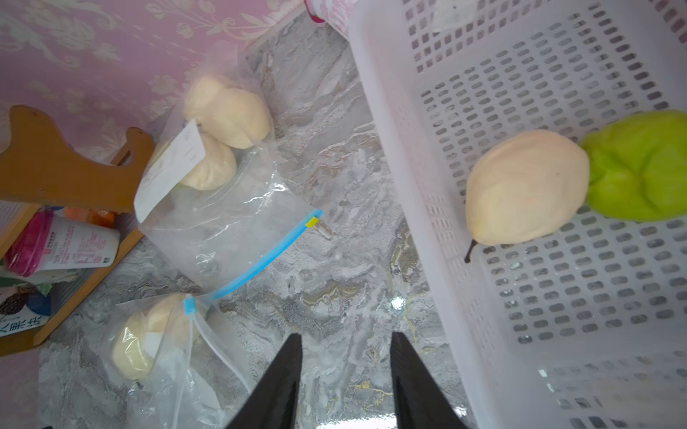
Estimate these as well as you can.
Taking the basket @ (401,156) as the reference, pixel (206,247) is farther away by 220 millimeters.
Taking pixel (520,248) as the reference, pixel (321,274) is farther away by 86 millimeters.
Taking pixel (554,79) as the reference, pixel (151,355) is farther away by 106 millimeters.
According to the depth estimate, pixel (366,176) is 297 millimeters from the camera.
